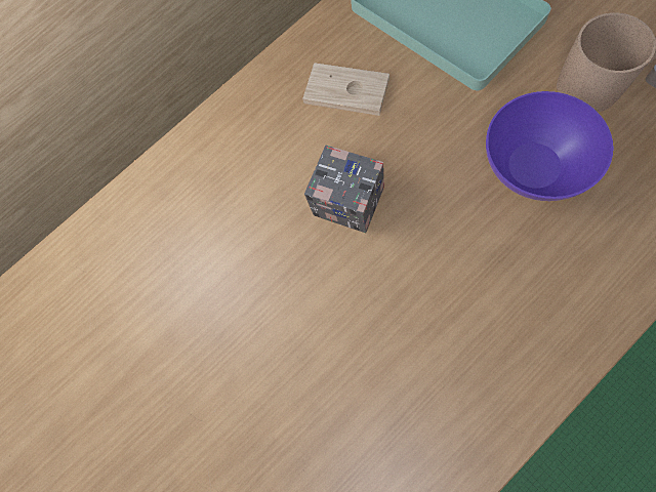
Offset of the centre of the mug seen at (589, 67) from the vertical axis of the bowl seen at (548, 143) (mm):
164 millimetres
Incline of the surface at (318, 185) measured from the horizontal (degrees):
0 degrees
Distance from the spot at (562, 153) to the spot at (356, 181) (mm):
313 millimetres
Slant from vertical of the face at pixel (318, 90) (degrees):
90 degrees
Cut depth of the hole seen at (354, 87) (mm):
12 millimetres
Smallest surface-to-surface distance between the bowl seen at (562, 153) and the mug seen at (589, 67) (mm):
34 millimetres
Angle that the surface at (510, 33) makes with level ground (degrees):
0 degrees
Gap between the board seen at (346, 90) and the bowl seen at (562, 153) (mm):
175 millimetres
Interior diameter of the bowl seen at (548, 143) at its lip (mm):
157 millimetres
